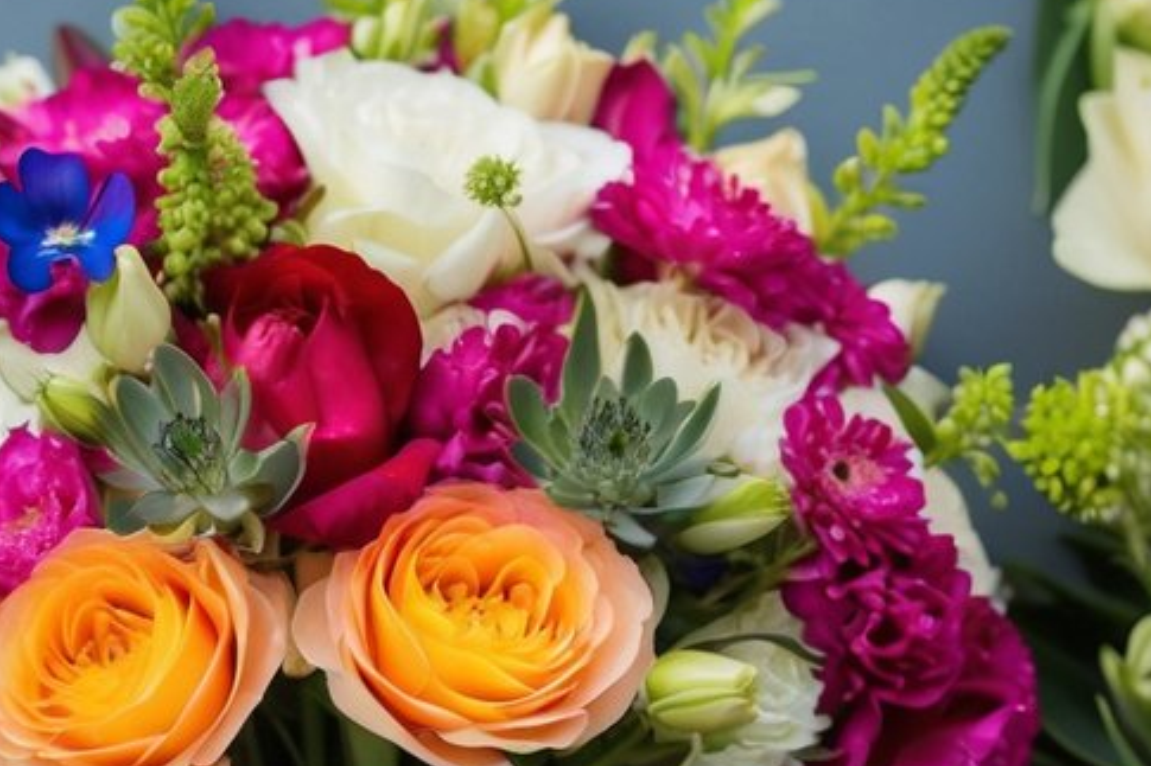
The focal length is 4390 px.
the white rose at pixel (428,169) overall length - 0.083m
